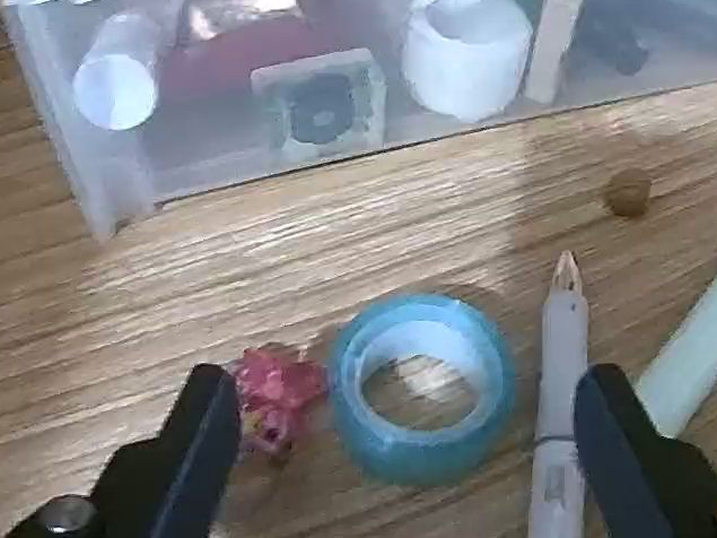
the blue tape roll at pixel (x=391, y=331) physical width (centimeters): 3.7
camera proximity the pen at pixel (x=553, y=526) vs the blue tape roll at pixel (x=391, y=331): pen
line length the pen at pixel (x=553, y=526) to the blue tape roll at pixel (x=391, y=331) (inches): 2.1
